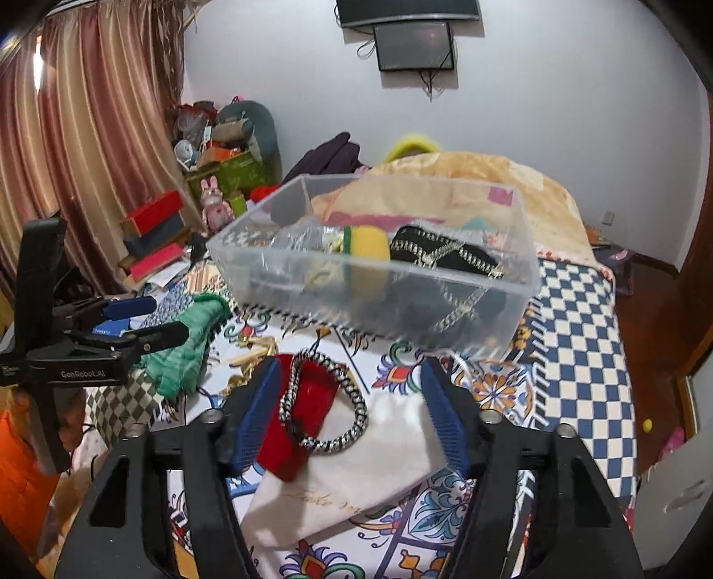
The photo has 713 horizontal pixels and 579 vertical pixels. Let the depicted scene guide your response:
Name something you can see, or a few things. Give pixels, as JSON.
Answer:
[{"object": "clear bin", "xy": [512, 312]}]

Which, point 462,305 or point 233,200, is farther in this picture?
point 233,200

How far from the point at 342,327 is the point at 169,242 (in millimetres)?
1108

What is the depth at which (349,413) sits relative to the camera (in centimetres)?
13.9

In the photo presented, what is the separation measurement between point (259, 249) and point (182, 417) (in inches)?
5.94

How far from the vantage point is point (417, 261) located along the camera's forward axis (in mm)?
198

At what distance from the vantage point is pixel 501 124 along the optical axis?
3.543 feet

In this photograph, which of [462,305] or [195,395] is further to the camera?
[195,395]

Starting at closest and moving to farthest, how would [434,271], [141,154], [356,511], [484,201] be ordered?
1. [356,511]
2. [434,271]
3. [484,201]
4. [141,154]

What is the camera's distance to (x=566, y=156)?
1.006 metres

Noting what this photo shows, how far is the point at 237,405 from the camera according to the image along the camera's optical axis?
0.081 m

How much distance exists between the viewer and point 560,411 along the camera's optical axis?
0.132m

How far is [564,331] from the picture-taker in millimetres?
176

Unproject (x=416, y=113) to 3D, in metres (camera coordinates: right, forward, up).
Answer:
(0.373, 1.231, 0.989)

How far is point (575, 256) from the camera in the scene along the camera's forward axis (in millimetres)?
444

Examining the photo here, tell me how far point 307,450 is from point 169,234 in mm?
1204

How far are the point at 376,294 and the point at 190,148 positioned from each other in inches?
79.61

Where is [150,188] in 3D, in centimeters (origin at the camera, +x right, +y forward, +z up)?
(-128.6, 135.1, 69.8)
